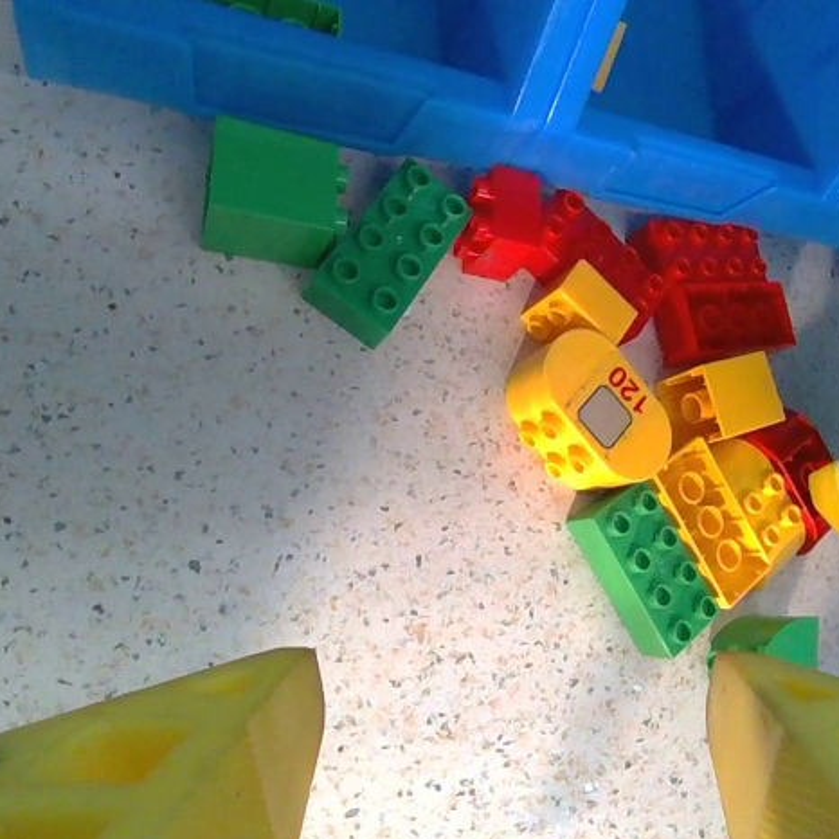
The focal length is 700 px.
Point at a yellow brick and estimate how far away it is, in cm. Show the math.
Pixel: (582, 405)
Endpoints: (537, 354), (638, 480)
Size in pixels = √((638 - 537)² + (480 - 354)²) = 161 px
Real size ≈ 5.9 cm
Distance = focal length · real size / size in pixels = 700 · 5.9 / 161 = 25.7 cm
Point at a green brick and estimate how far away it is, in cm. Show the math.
Pixel: (625, 532)
Endpoints: (605, 497), (689, 642)
Size in pixels = √((689 - 605)² + (642 - 497)²) = 168 px
Real size ≈ 6.4 cm
Distance = focal length · real size / size in pixels = 700 · 6.4 / 168 = 26.7 cm
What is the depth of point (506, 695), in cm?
25.2
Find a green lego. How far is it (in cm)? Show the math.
Pixel: (274, 207)
Endpoints: (207, 182), (343, 205)
Size in pixels = √((343 - 207)² + (205 - 182)²) = 138 px
Real size ≈ 4.1 cm
Distance = focal length · real size / size in pixels = 700 · 4.1 / 138 = 20.8 cm
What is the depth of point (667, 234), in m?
0.303
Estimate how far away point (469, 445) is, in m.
0.266
